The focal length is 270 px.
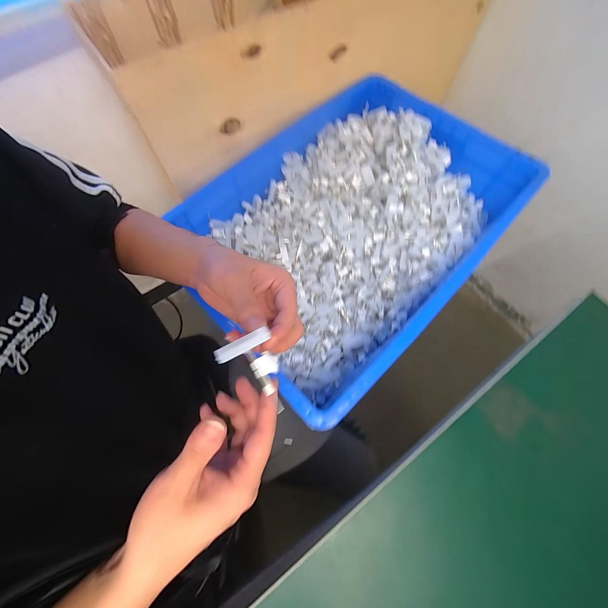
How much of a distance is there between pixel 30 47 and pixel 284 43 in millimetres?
400

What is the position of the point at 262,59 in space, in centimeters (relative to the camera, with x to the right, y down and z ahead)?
(-6.5, -38.7, 42.7)

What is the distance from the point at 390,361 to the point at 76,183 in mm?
419

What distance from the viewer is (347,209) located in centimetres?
56.6

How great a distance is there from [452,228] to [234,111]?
439 millimetres

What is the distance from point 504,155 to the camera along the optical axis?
1.613ft

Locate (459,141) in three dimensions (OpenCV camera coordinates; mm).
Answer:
(313, -327, 540)

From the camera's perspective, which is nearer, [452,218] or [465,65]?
[452,218]

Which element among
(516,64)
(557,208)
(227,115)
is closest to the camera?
(227,115)

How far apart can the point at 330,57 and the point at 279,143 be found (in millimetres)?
171

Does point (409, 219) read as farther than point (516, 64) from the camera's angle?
No

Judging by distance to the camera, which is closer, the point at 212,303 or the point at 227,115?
the point at 212,303

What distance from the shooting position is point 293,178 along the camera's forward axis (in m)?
0.57

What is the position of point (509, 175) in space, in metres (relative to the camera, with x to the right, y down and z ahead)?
(0.384, -0.241, 0.504)

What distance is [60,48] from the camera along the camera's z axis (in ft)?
1.42

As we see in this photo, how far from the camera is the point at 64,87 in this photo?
0.48 m

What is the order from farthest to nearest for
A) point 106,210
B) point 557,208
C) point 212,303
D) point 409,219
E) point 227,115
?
point 557,208, point 409,219, point 227,115, point 106,210, point 212,303

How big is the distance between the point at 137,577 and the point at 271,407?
0.420 feet

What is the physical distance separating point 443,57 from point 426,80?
0.05 m

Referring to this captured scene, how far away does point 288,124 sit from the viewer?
0.53m

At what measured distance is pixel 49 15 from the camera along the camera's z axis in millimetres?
401

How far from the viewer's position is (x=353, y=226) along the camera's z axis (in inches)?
21.66

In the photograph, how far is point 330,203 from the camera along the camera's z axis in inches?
22.74
